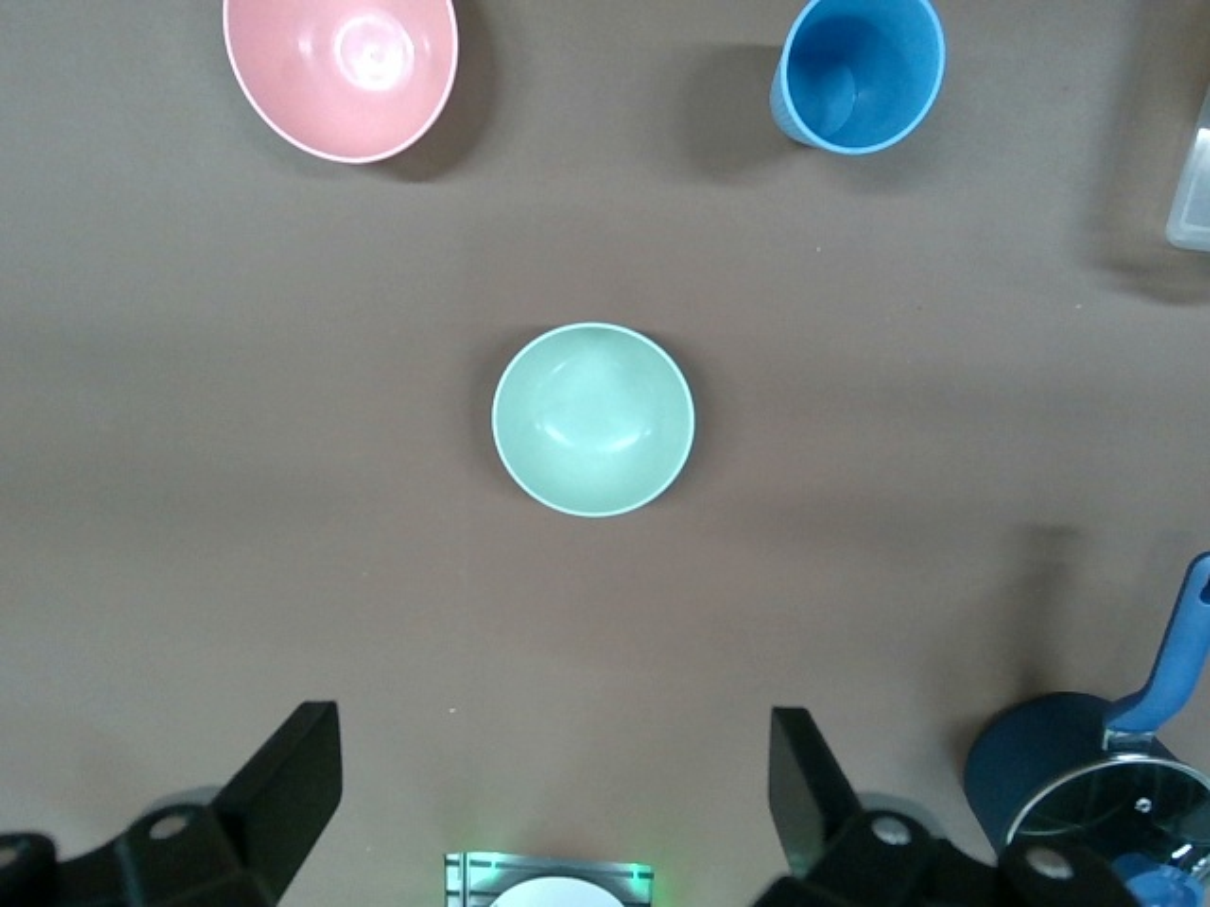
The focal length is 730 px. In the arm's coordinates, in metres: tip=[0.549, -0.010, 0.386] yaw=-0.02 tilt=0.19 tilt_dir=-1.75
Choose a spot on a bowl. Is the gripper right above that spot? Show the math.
Bowl: pixel (594, 405)
Where the gripper would land: (604, 383)
Error right in the image ≈ -0.008 m
Error up in the image ≈ -0.016 m
Image right, in the arm's axes = (cos(yaw), sin(yaw)) = (cos(-0.02), sin(-0.02)) = (1.000, -0.020)
Image up, in the arm's axes = (-sin(yaw), cos(yaw)) = (0.020, 1.000)
Move = error right × image right + error up × image up = -0.008 × (1.000, -0.020) + (-0.016) × (0.020, 1.000) = (-0.008, -0.016) m
Goal = tip + move = (0.549, -0.010) + (-0.008, -0.016) = (0.541, -0.026) m
Length of the move = √((-0.008)² + (-0.016)²) = 0.018 m
Lined up (within 0.02 m)? 0.018 < 0.02, so yes
